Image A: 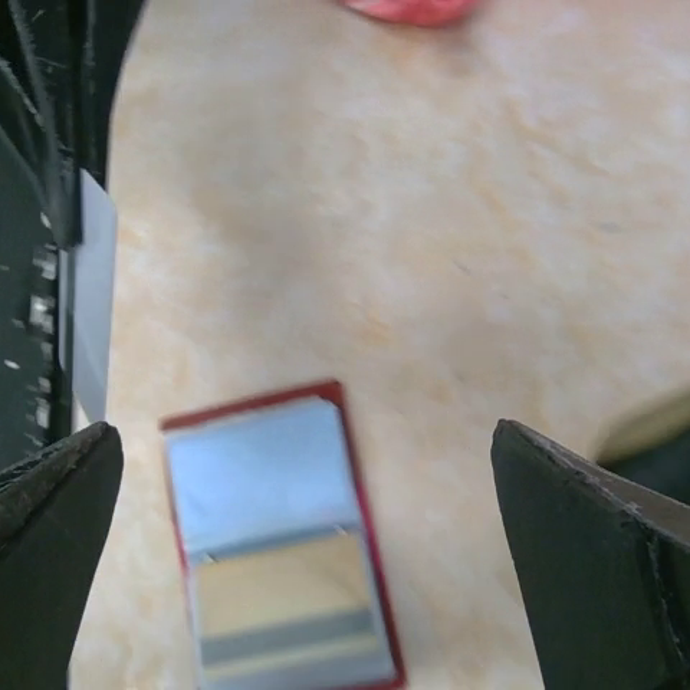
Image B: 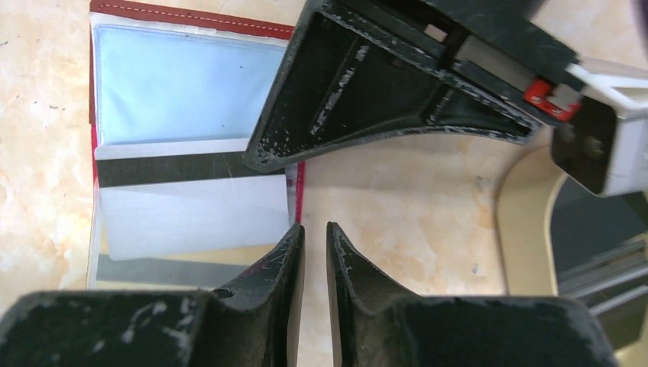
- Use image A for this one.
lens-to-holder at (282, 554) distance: 0.311 metres
